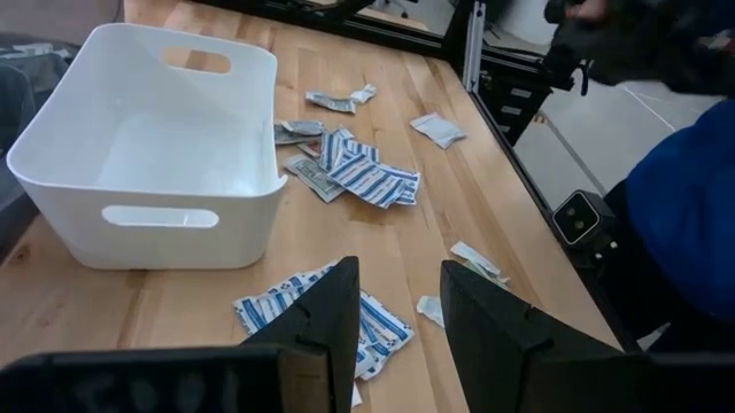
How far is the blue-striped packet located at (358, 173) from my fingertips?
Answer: About 26.0 centimeters
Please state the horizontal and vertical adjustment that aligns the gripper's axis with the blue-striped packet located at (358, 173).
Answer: Left: 2.2 centimeters, down: 3.5 centimeters
